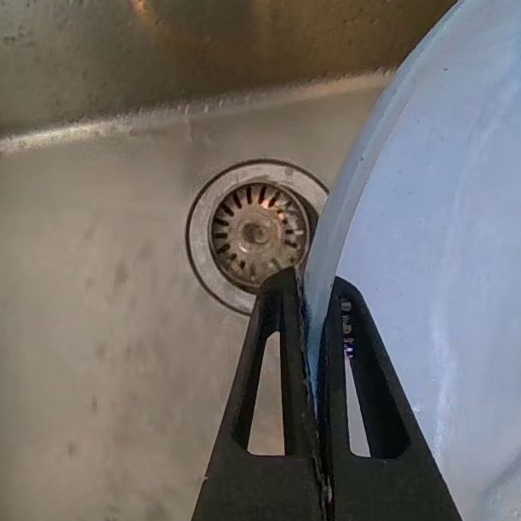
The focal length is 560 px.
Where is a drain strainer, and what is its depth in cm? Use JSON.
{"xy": [252, 214], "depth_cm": 41.5}
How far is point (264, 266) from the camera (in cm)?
41.0
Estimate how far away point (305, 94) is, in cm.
43.5
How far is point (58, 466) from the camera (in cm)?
36.3
